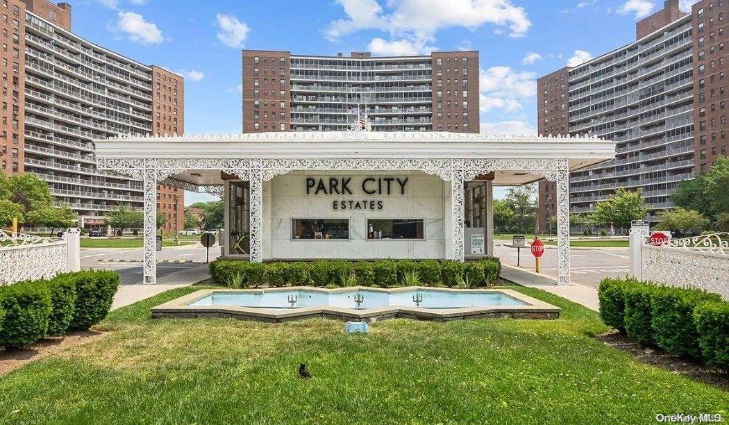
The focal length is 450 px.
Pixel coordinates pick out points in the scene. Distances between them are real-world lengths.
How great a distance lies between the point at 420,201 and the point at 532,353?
11.9 m

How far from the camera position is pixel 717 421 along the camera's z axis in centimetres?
392

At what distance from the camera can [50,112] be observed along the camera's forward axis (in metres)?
74.0

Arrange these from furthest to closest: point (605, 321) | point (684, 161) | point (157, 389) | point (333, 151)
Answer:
point (684, 161) → point (333, 151) → point (605, 321) → point (157, 389)

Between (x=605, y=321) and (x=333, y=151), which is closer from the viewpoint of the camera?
(x=605, y=321)

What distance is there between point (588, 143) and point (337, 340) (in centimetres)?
1169

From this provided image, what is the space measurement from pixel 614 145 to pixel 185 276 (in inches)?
626

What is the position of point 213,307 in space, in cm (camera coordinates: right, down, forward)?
(-298, 187, 891)

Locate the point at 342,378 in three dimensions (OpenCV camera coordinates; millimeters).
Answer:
(-247, 1870, 5098)

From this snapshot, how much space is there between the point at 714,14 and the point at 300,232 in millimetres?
83669

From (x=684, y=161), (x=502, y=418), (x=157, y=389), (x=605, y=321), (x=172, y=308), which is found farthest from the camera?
(x=684, y=161)

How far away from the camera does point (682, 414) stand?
4.07m

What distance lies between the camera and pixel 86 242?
4828 centimetres

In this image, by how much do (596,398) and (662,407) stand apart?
1.80 feet

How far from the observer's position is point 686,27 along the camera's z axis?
2982 inches

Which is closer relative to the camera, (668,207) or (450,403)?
(450,403)

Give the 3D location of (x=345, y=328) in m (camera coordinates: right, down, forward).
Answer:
(-0.33, 2.00, 7.77)

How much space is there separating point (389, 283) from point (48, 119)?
8296 cm

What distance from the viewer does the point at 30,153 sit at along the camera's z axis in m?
70.2

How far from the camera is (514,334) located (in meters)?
7.24

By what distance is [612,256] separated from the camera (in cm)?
2848

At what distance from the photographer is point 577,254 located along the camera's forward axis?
3094 centimetres

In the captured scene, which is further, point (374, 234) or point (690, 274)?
point (374, 234)
